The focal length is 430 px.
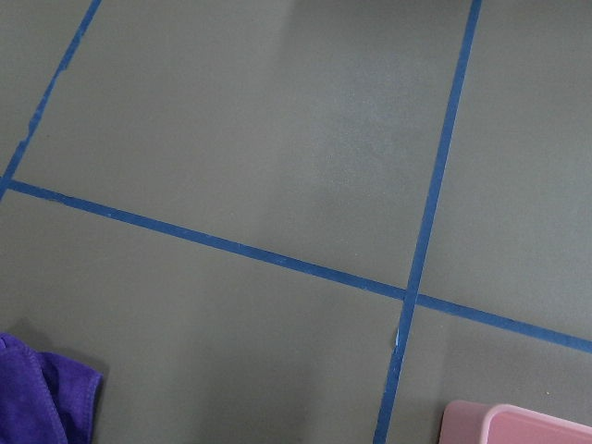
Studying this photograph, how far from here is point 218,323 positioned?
0.38 meters

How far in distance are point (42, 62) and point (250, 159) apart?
0.25 m

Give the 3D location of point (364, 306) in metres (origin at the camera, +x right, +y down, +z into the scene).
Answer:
(0.061, 0.077, 0.382)

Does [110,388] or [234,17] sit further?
[234,17]

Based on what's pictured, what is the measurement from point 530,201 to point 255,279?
270mm

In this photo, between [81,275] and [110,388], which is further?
[81,275]

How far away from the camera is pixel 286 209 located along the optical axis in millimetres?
407

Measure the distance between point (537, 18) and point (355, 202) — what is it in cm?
29.3

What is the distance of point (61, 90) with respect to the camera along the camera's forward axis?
445 mm

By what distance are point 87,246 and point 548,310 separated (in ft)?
1.39

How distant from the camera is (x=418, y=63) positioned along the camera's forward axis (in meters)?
0.45

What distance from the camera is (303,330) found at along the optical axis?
1.239 ft

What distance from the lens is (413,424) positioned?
356 millimetres

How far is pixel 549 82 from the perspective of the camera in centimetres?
44.0

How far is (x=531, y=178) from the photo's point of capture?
1.352 feet

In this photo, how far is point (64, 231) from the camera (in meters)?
0.40

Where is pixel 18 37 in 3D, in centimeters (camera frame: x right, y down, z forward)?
(-30.4, -20.0, 46.3)

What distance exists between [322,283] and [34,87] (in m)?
0.36

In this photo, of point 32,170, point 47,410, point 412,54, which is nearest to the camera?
point 47,410

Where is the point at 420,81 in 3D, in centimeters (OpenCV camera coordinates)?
(12.7, -14.3, 44.2)

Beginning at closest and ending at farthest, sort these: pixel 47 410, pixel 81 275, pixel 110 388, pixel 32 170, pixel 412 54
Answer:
pixel 47 410, pixel 110 388, pixel 81 275, pixel 32 170, pixel 412 54

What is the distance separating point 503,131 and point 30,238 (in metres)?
0.47

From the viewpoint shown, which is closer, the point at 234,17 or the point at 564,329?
the point at 564,329
